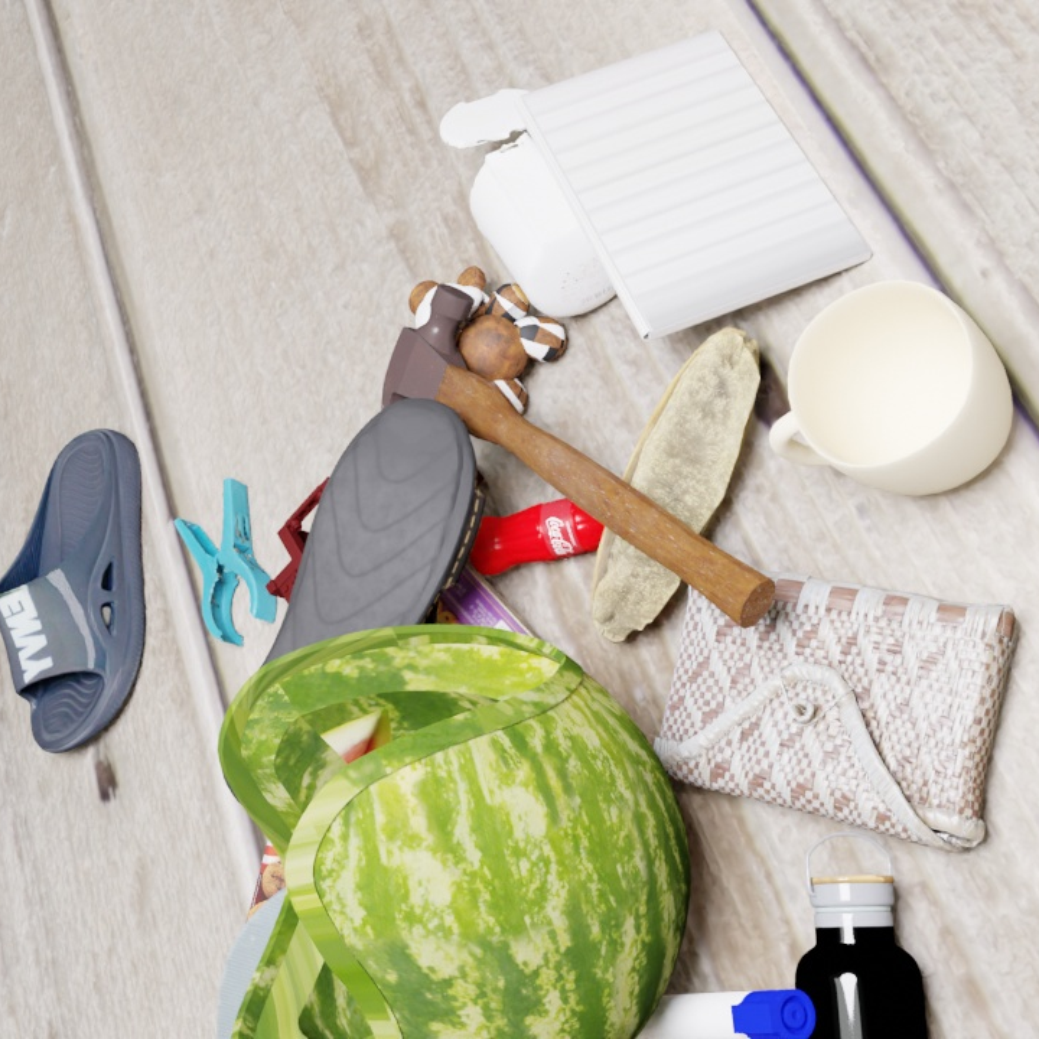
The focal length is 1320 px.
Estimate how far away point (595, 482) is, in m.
0.742
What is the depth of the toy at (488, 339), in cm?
88.4
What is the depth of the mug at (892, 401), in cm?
68.4
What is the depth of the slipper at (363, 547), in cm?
79.0
